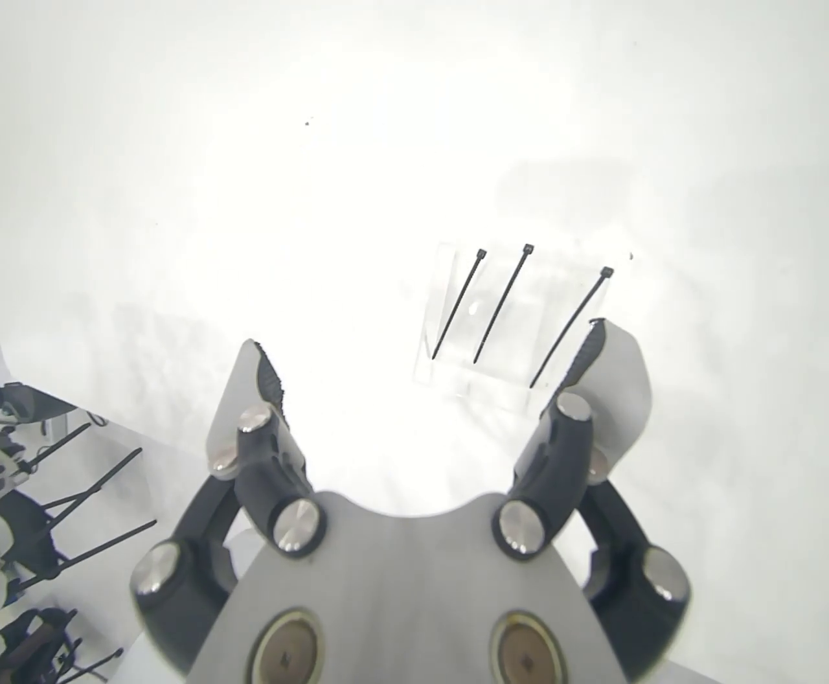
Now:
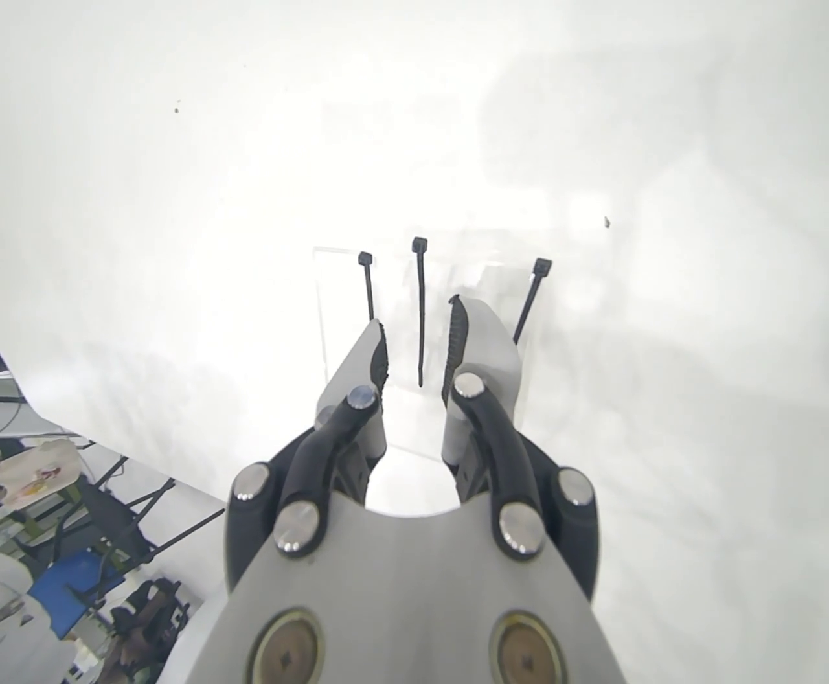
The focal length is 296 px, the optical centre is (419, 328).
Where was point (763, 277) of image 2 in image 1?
[726, 301]
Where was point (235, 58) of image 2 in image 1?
[380, 98]
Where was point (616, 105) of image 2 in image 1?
[648, 184]
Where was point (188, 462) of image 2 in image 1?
[203, 433]
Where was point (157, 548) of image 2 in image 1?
[67, 561]
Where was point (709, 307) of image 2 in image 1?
[692, 318]
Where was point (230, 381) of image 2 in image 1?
[285, 351]
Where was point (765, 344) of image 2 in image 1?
[725, 345]
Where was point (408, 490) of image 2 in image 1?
[442, 457]
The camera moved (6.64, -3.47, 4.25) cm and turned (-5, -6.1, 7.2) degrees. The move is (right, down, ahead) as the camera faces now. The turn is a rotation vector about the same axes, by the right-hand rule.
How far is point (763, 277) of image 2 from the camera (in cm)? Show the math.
Match in image 1: (726, 301)
Lens distortion: small
With the camera's turn undone = (726, 301) rotated by (5, 6.1, -7.2) degrees = (798, 223)
Shift in y = 223 - 277 = -54 px
Pixels from centre = 223 - 328 = -105 px
Depth = (focal length * move down - pixels from centre * move ahead) / shift = (296 * (-3.47) - (-105) * 4.25) / (-54) = (-1027.12 - (-446.25)) / (-54) = -580.87 / (-54) = 10.8 cm
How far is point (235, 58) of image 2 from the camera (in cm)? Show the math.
Match in image 1: (380, 98)
Lens distortion: too large to triangulate
Depth ~ 14.5 cm
